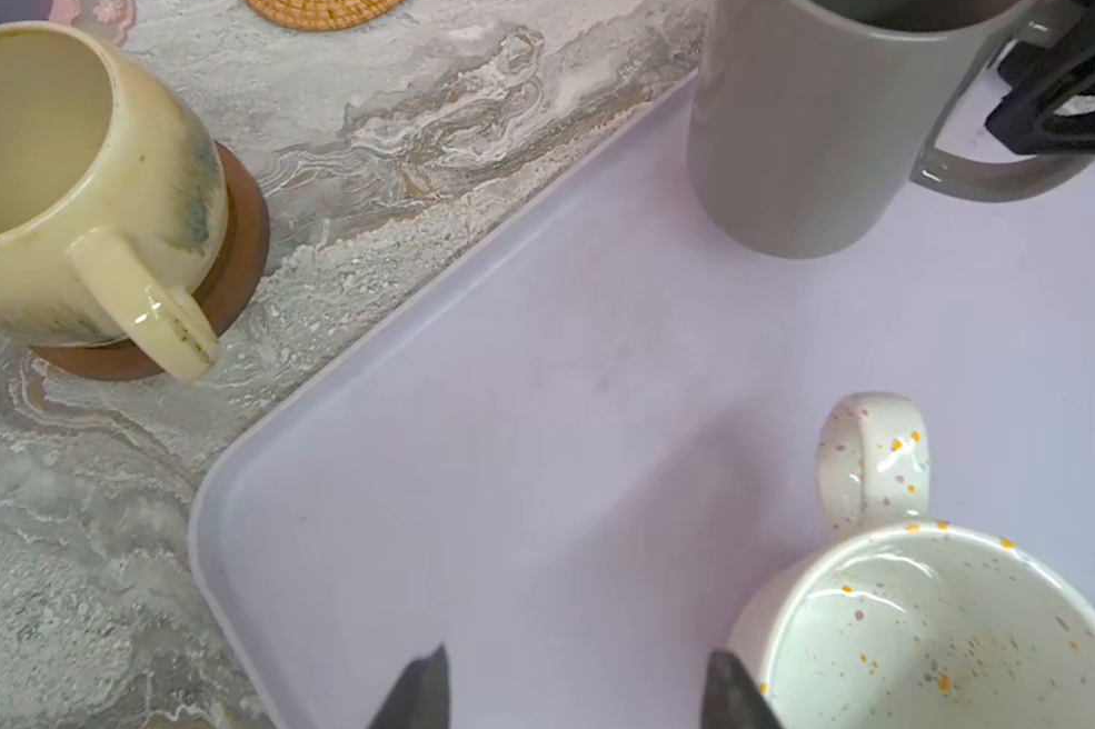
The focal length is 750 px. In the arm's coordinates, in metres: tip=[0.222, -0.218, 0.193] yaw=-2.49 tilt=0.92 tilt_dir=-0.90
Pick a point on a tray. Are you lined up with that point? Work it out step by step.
Tray: pixel (527, 487)
Going straight down, the gripper lands at: (587, 666)
Error right in the image: about -0.023 m
Error up in the image: about 0.056 m
Image right, in the arm's axes = (cos(yaw), sin(yaw)) = (cos(-2.49), sin(-2.49)) = (-0.795, -0.606)
Image up, in the arm's axes = (-sin(yaw), cos(yaw)) = (0.606, -0.795)
Move = error right * image right + error up * image up = -0.023 * (-0.795, -0.606) + 0.056 * (0.606, -0.795) = (0.052, -0.031) m
Target = tip + move = (0.222, -0.218) + (0.052, -0.031) = (0.274, -0.249) m
Length of the move = sqrt(0.052^2 + (-0.031)^2) = 0.061 m
Lined up (within 0.02 m)? 0.061 >= 0.02, so no
